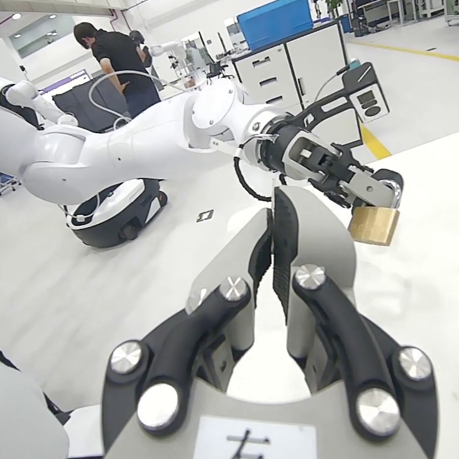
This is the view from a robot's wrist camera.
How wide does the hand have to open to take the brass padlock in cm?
around 4.2 cm
